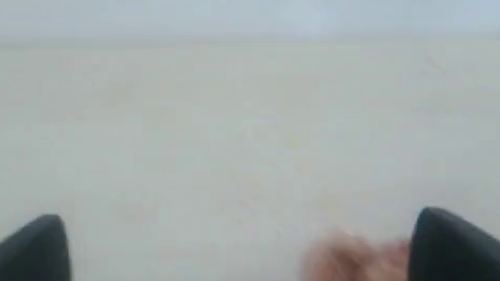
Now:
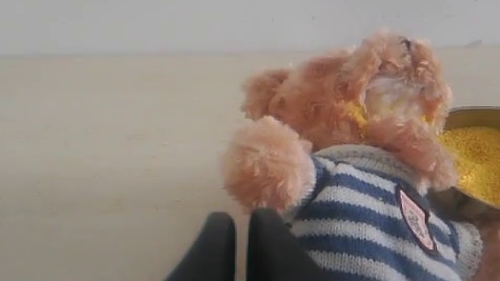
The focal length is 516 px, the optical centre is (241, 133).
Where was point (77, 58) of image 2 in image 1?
[36, 56]
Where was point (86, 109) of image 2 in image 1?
[59, 161]
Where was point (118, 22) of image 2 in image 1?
[88, 19]
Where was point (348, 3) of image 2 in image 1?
[379, 3]
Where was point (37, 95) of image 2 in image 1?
out of view
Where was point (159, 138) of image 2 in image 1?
[157, 218]
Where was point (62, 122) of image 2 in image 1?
[31, 186]
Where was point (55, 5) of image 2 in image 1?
out of view
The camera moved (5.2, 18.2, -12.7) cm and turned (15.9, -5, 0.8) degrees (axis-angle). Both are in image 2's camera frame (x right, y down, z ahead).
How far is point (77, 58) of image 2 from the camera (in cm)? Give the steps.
Match in image 1: (36, 56)
Lens distortion: small
Corrected for the turn = (36, 56) rotated by (-15.9, 5, -0.8) degrees = (87, 203)
Shift in y = 203 - 58 = 145 px
Pixels from centre = 203 - 133 = 70 px
Depth = (focal length * move down - pixels from centre * move ahead) / shift = (516 * 18.2 - 70 * (-12.7)) / 145 = (9391.2 - (-889)) / 145 = 10280.2 / 145 = 70.9 cm
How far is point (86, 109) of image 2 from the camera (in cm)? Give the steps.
Match in image 1: (59, 161)
Lens distortion: small
Corrected for the turn = (59, 161) rotated by (-15.9, 5, -0.8) degrees = (101, 310)
Shift in y = 310 - 109 = 201 px
Pixels from centre = 310 - 133 = 177 px
Depth = (focal length * move down - pixels from centre * move ahead) / shift = (516 * 18.2 - 177 * (-12.7)) / 201 = (9391.2 - (-2247.9)) / 201 = 11639.1 / 201 = 57.9 cm
